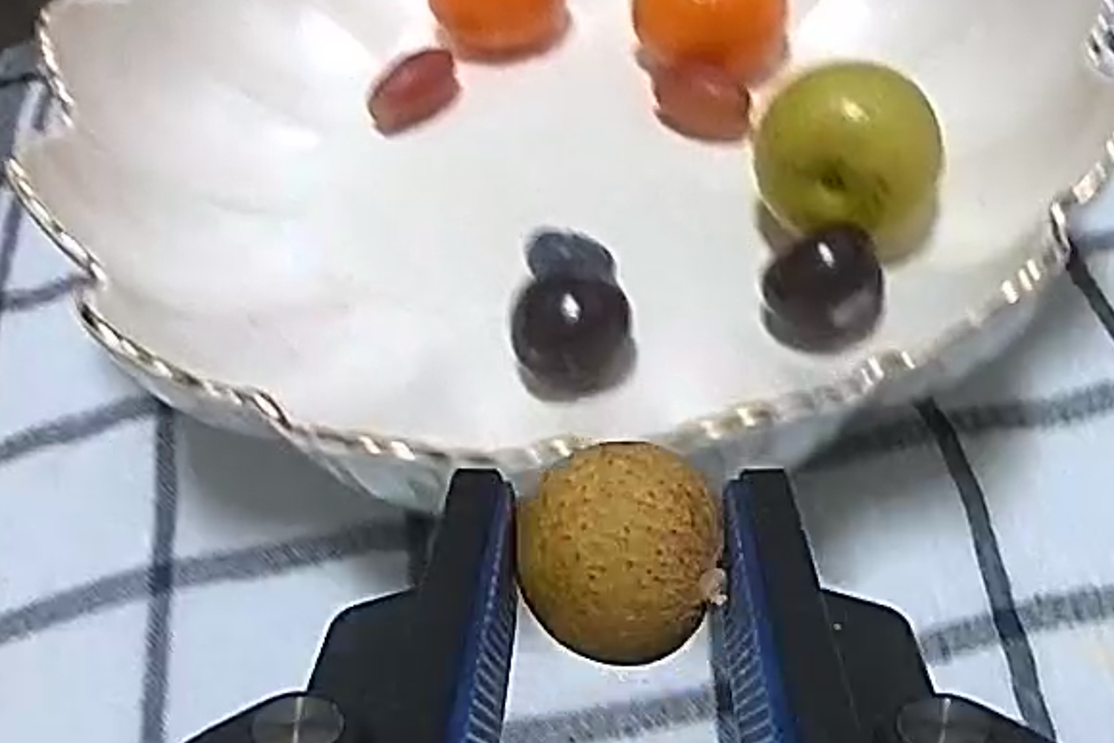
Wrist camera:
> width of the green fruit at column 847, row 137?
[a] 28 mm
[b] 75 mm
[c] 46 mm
c
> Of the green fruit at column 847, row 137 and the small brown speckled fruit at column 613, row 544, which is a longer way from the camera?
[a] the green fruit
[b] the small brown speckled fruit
a
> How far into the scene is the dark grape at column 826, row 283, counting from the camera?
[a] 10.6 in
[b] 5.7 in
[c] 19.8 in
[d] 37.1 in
a
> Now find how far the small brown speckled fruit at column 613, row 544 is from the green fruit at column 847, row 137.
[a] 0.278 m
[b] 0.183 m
b
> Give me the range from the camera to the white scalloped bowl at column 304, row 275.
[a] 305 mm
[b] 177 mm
a
